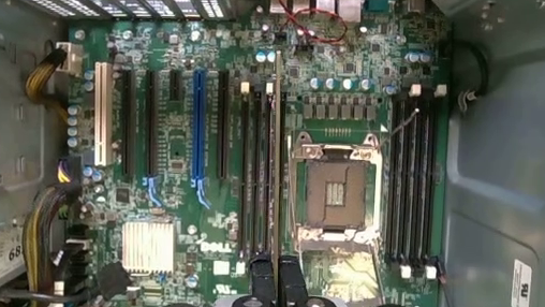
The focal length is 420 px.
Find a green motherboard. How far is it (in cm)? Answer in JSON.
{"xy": [240, 140], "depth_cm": 35.7}
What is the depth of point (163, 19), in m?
0.36
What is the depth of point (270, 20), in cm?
35.1
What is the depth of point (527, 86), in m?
0.24
